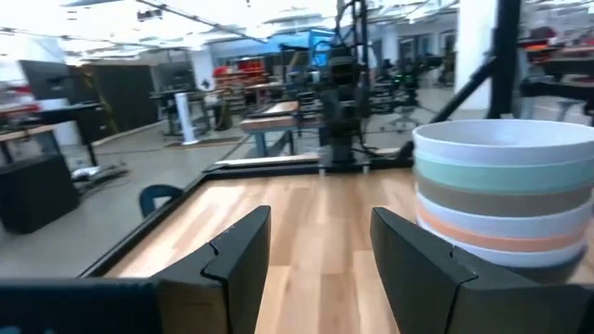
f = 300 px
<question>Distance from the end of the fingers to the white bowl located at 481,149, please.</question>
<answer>18.7 centimeters</answer>
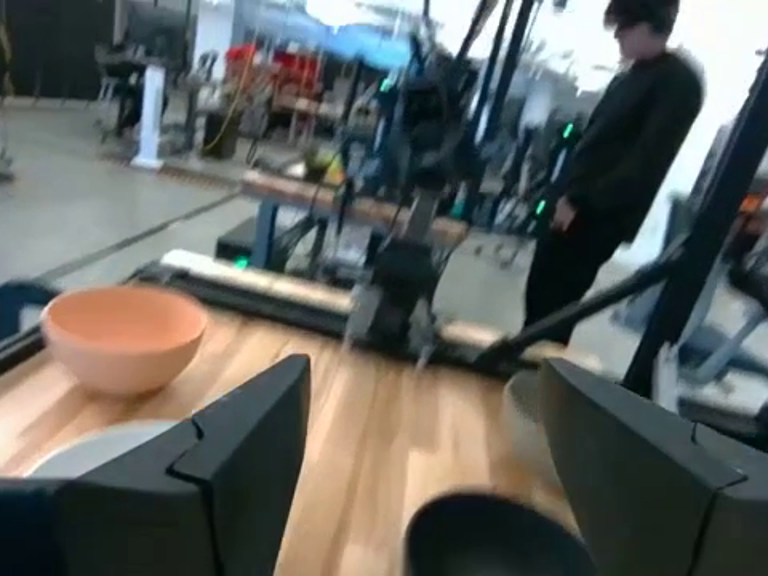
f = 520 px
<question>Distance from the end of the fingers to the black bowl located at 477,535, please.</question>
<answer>34.0 centimeters</answer>
